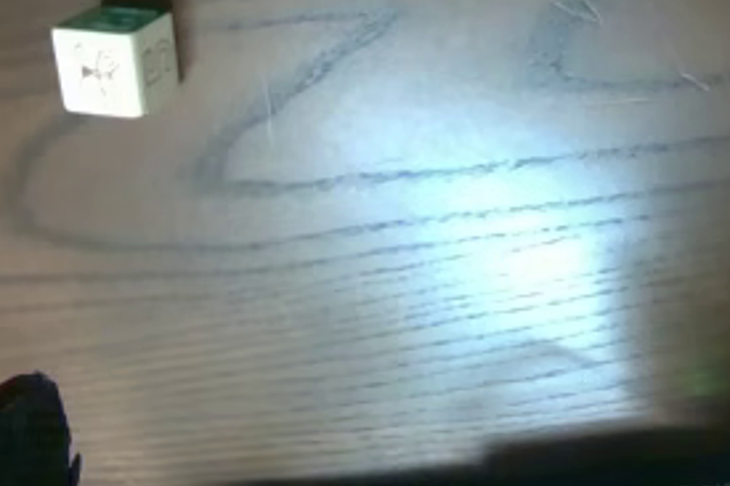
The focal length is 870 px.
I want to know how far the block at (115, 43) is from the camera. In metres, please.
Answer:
0.286
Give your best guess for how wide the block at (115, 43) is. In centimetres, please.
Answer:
3.8
